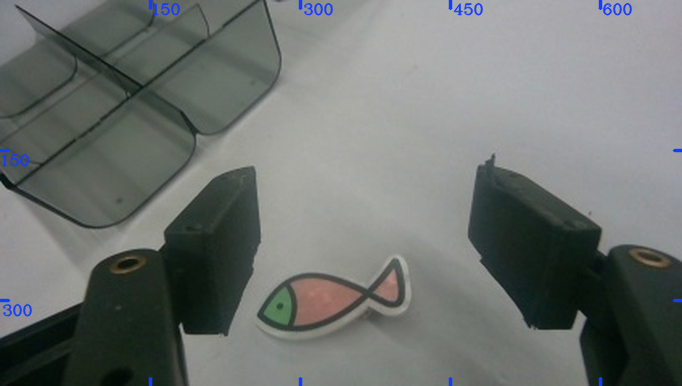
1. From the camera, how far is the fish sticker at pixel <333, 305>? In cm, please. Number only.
12
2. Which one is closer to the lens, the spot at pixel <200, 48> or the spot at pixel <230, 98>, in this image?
spot at pixel <200, 48>
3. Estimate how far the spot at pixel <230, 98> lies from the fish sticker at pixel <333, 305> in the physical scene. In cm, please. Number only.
11
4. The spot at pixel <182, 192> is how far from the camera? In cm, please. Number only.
16
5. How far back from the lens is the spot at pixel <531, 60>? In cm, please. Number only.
17
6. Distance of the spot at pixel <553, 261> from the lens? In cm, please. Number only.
7
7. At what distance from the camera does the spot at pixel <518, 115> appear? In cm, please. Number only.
16
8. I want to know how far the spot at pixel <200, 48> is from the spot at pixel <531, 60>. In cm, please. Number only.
16
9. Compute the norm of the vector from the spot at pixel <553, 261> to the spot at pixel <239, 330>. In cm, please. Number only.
10
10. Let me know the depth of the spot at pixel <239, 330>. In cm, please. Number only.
12
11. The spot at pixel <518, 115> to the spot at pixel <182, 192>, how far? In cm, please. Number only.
16
